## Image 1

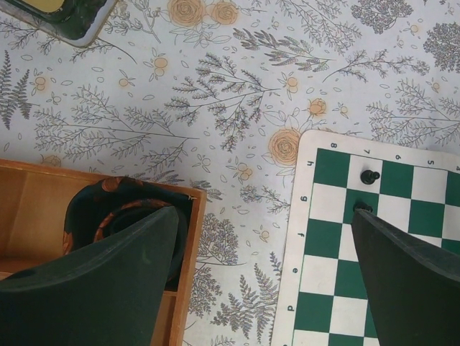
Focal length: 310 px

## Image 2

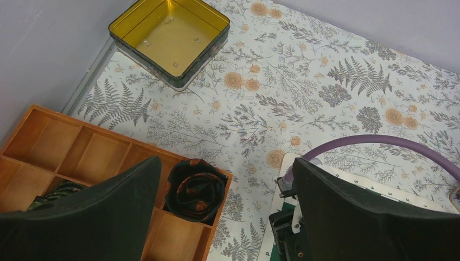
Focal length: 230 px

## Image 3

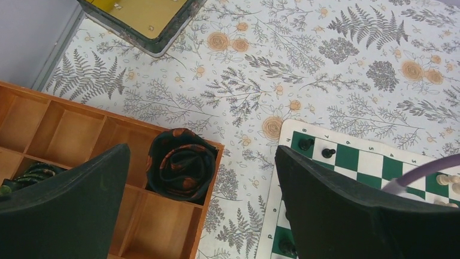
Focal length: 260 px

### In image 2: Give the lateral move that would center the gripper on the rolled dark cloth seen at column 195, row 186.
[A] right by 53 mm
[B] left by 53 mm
B

